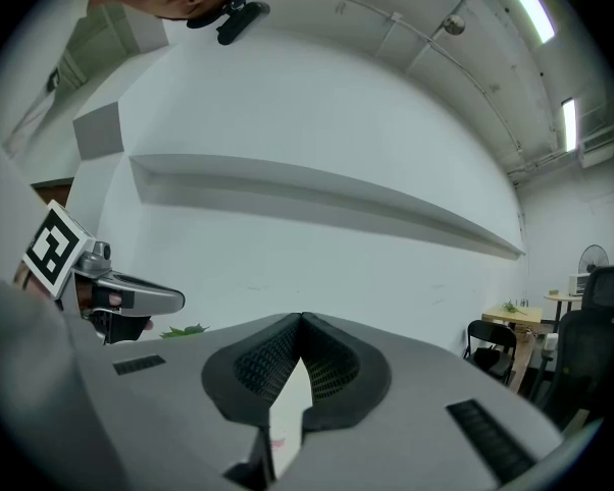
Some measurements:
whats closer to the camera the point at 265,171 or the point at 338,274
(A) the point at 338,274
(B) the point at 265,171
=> B
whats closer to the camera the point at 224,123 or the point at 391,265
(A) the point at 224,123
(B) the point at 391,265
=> A
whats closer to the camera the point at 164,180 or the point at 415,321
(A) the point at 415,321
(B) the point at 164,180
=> B
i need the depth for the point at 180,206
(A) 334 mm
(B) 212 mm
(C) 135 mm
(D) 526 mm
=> D
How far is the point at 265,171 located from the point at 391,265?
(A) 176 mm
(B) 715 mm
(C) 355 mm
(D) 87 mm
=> B
